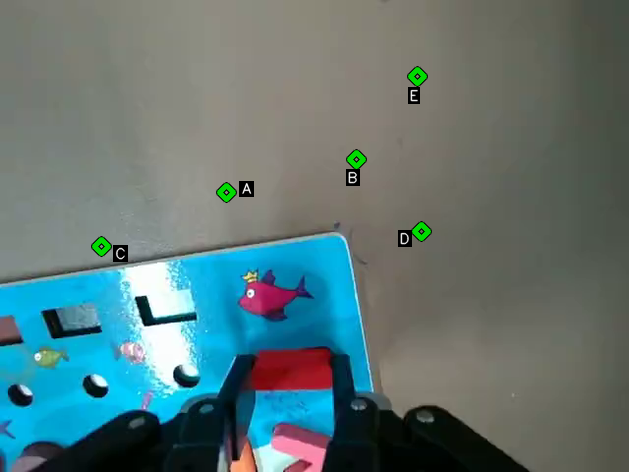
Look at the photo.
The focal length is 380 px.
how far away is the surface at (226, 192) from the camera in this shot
0.151 m.
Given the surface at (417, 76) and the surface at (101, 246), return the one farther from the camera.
The surface at (101, 246).
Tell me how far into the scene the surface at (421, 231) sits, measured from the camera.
0.148 m.
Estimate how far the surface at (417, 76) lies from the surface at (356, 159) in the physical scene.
0.036 m.
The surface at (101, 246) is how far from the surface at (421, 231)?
0.133 m.
